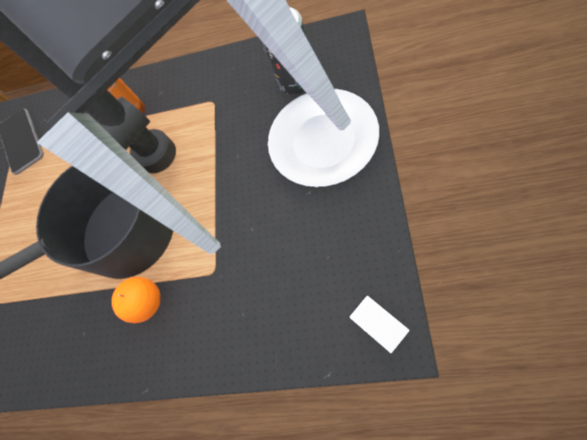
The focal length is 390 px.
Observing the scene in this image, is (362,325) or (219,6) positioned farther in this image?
(219,6)

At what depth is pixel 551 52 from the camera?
144.5 centimetres

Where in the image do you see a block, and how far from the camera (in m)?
[379,324], 0.482 m

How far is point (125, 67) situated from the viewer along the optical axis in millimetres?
201

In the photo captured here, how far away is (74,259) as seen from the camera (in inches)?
23.40

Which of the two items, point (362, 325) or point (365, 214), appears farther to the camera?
point (365, 214)

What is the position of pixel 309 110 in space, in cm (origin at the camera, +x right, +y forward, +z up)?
(2.6, 63.0, 17.6)

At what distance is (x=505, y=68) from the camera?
1466 mm

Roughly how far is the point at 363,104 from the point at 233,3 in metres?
0.418

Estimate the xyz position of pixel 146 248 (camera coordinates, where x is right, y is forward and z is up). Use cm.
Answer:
(-21.4, 56.9, -4.2)

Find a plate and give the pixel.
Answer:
(320, 143)

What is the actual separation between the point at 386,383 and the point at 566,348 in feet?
1.704

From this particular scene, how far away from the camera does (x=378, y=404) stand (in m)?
1.182

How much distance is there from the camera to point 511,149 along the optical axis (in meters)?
1.355

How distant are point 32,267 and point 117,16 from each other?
2.060 feet

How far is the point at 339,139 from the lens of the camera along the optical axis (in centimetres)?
60.4

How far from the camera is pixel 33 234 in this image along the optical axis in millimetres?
683

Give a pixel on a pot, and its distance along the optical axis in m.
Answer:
[92,231], 0.651 m

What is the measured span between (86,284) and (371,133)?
50.3 centimetres

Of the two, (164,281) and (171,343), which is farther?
(164,281)

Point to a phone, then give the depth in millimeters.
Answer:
(20, 141), 759 millimeters
